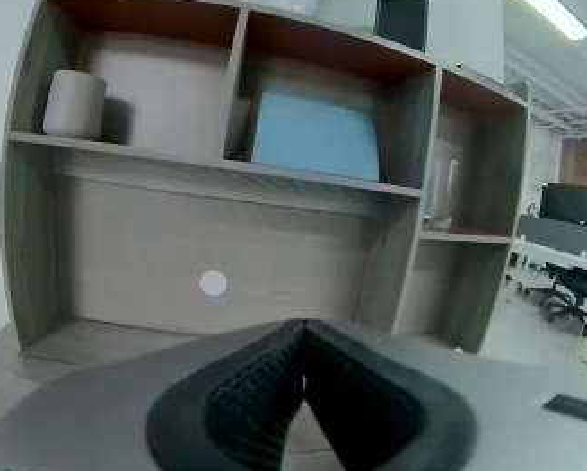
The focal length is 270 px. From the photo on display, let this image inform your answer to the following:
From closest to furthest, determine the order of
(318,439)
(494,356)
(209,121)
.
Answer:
1. (318,439)
2. (209,121)
3. (494,356)

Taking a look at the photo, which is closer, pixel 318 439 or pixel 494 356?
pixel 318 439

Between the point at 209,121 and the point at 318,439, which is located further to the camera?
the point at 209,121

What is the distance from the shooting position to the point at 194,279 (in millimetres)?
495

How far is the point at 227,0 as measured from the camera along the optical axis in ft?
0.87

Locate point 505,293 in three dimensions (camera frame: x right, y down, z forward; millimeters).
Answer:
(2643, 828, 2910)

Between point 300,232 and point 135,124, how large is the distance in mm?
354

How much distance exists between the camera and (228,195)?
452mm

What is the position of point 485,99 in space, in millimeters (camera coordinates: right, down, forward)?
(380, -255, 417)

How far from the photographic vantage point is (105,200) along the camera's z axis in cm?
42.2

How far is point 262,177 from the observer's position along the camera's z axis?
449mm

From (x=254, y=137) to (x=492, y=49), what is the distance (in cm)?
65.5

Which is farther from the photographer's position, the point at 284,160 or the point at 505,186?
the point at 505,186

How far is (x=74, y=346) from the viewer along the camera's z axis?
0.39 m

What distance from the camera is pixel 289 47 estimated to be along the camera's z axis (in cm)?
37.6

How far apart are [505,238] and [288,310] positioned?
17.99 inches

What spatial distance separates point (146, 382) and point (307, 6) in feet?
1.46

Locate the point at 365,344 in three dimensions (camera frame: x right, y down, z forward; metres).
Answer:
(0.025, 0.038, 0.092)

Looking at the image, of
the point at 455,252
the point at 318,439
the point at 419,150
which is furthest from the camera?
the point at 455,252

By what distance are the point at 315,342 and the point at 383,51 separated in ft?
1.34

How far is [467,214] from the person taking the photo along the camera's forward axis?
56.8cm

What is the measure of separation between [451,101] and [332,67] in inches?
10.63

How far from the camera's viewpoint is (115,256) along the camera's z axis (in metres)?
0.45
